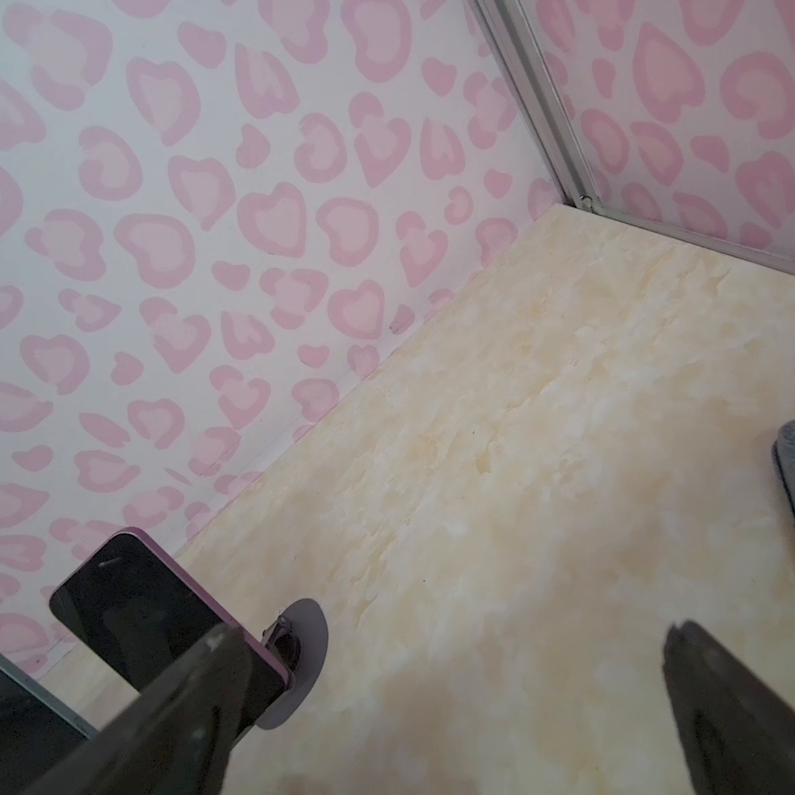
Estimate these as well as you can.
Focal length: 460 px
1. What side-to-side motion aligns the claw with the phone at (132,604)?
[a] right: 7.8 in
[b] left: 7.8 in
[b]
2. How much farther forward along the gripper's axis is the phone at (132,604) than the fingertips?
[a] 1.3 in
[b] 2.7 in
[c] 5.5 in
[c]
